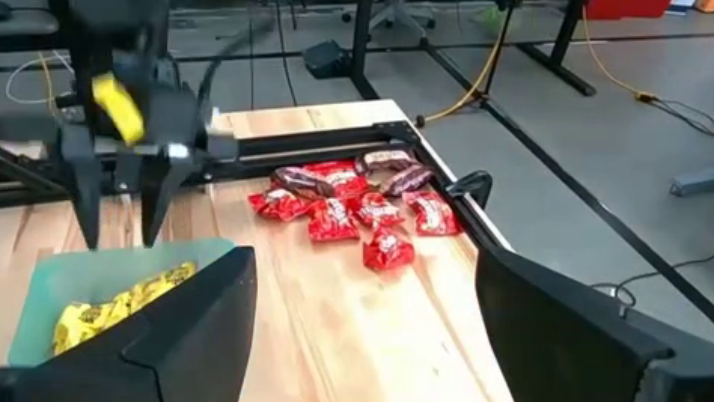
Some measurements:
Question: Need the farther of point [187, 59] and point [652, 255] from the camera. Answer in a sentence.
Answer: Point [187, 59], it's more distant.

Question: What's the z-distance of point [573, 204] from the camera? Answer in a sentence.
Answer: Its depth is about 2.16 metres.

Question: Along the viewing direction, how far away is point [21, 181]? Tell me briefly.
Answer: About 0.57 metres from the camera.

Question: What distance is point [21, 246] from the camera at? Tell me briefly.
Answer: Around 0.54 metres.

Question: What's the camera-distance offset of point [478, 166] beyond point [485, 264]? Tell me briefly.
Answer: 2.18 metres more distance.

